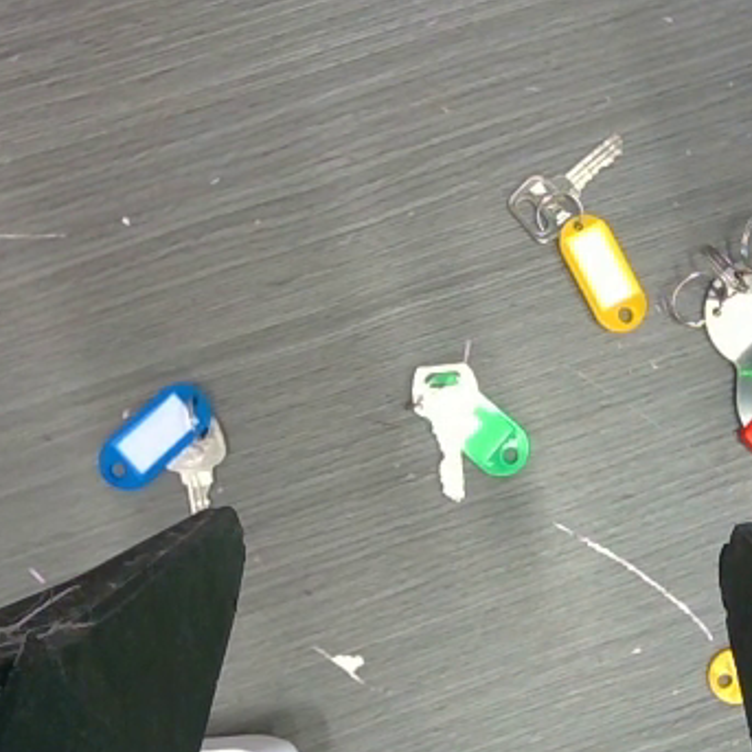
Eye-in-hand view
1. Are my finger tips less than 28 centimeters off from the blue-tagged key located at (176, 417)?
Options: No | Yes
Yes
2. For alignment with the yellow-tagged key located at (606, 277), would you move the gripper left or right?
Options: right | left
right
